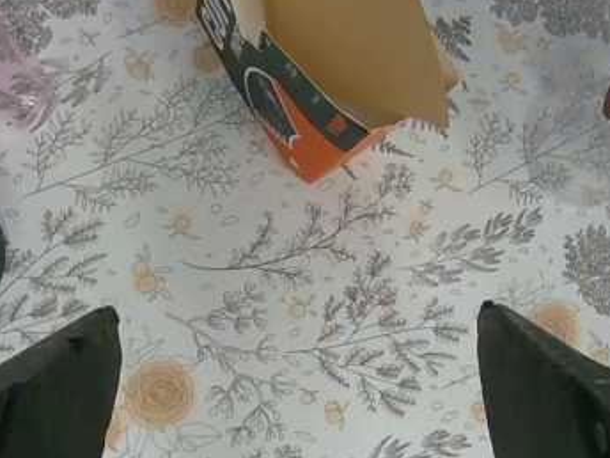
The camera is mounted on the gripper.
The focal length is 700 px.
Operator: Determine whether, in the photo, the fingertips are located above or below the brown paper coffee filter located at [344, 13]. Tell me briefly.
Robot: In the photo, the fingertips are below the brown paper coffee filter located at [344, 13].
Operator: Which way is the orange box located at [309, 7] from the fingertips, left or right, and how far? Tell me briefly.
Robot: From here, 0.004 m to the right.
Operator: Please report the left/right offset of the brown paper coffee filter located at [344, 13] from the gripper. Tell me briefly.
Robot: About 0.021 m to the right.
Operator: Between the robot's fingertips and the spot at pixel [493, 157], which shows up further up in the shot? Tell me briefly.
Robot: In the shot, the spot at pixel [493, 157] appears further up.
